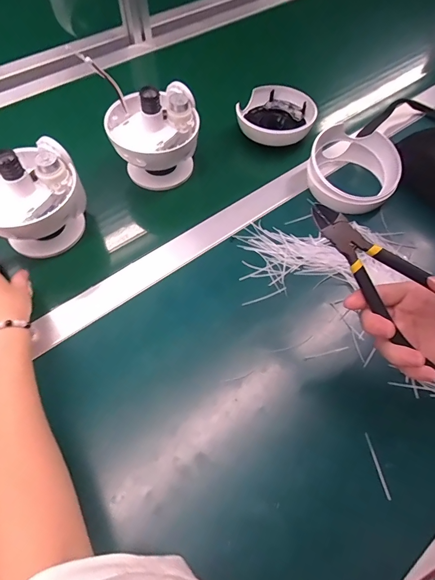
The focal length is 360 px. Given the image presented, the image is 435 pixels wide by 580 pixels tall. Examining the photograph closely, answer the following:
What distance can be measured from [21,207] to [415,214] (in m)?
0.482

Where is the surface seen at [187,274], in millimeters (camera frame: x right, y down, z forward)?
(-35, -17, 412)

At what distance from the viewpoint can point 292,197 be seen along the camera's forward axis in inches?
19.37

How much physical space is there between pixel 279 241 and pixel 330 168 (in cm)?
17.6

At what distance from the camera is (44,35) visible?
3.207 feet

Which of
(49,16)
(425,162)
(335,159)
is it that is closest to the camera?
(425,162)

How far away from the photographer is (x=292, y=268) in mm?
424

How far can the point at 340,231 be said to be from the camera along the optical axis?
27.3 centimetres

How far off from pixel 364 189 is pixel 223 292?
300 millimetres

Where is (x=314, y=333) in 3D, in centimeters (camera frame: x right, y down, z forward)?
(10.6, 4.7, 39.0)

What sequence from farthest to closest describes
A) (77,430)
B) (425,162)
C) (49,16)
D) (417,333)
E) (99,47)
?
(49,16) → (99,47) → (425,162) → (77,430) → (417,333)

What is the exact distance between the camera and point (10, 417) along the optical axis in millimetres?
270

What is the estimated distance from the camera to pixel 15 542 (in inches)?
9.04

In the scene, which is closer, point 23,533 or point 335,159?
point 23,533

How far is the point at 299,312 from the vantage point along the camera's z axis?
400 mm

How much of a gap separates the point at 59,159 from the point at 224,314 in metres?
0.252

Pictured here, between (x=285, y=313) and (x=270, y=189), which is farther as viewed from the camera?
(x=270, y=189)

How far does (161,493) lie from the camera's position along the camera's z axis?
314 mm

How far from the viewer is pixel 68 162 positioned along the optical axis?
410mm

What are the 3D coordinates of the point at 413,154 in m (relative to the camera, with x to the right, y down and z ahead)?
(0.260, -0.179, 0.472)

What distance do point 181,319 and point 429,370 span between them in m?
0.238

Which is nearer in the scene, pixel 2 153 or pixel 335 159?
pixel 2 153

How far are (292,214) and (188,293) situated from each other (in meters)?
0.179
